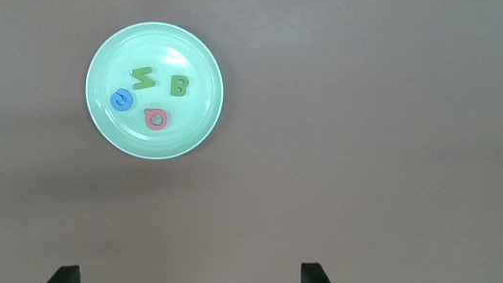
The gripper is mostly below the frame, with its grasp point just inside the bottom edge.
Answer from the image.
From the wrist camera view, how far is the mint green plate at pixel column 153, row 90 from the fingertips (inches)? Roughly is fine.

I'd put it at 17 inches.

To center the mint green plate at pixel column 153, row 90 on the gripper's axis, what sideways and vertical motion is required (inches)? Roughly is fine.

Go 3 inches to the left and 3 inches up.

